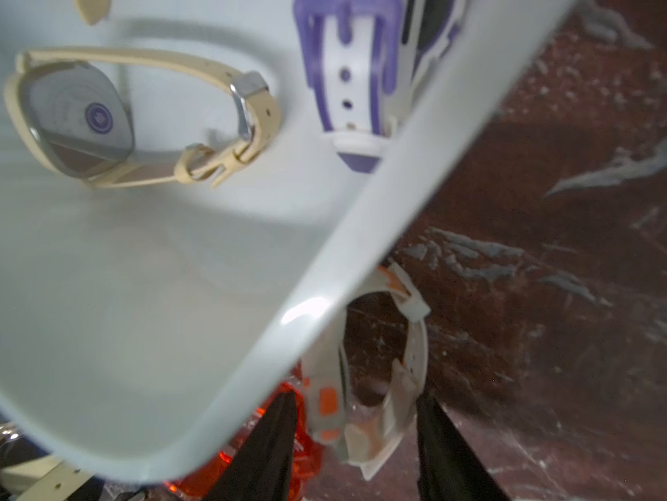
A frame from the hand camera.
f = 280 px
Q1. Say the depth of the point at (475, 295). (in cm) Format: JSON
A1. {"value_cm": 9}

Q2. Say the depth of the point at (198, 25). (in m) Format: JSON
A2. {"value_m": 0.10}

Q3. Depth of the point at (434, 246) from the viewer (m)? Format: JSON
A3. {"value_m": 0.09}

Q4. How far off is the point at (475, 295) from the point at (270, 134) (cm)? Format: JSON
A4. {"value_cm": 8}

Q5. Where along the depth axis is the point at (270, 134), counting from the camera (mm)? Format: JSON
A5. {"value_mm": 89}

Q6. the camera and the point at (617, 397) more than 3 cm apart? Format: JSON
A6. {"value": true}

